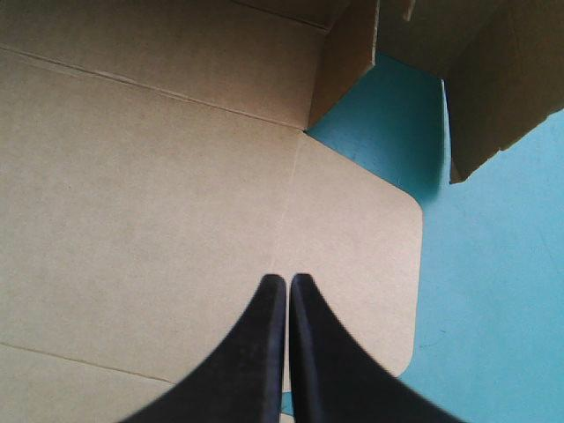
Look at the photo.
Point x=544, y=92 or point x=148, y=119: which one is nearer the camera?
A) point x=148, y=119 B) point x=544, y=92
B

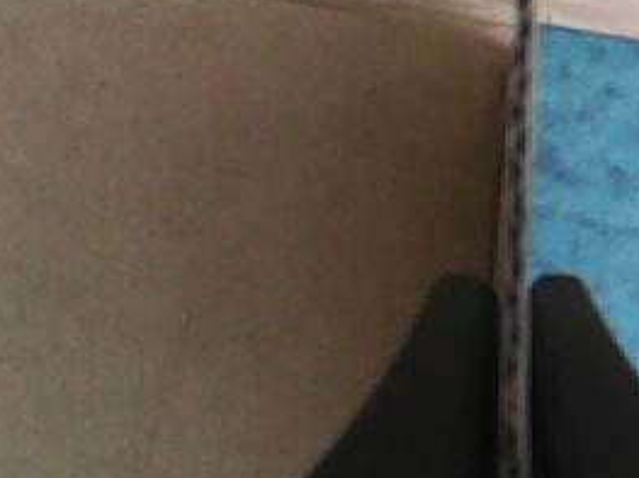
Point x=608, y=360 or point x=13, y=78: which one is nearer the camera?
A) point x=13, y=78 B) point x=608, y=360
B

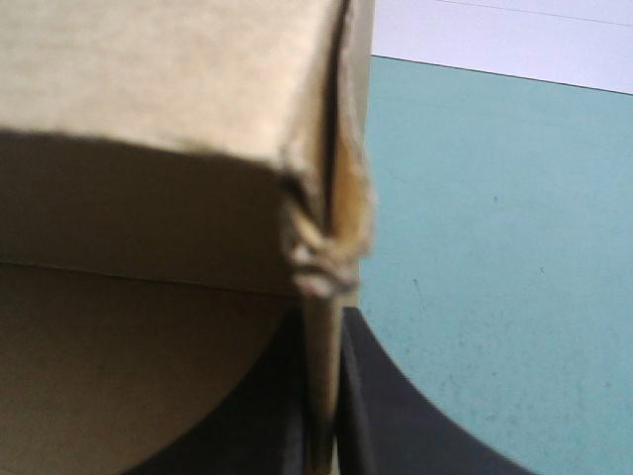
Point x=191, y=442 or point x=504, y=59: which one is nearer the camera?
A) point x=504, y=59 B) point x=191, y=442
B

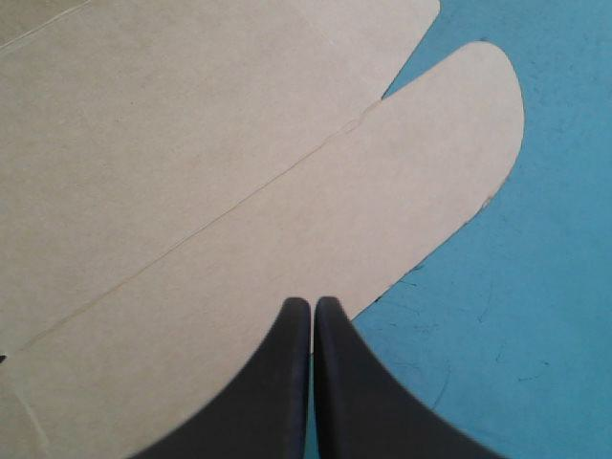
Point x=295, y=392 or point x=385, y=250: which one is nearer the camera?
A) point x=385, y=250 B) point x=295, y=392
B

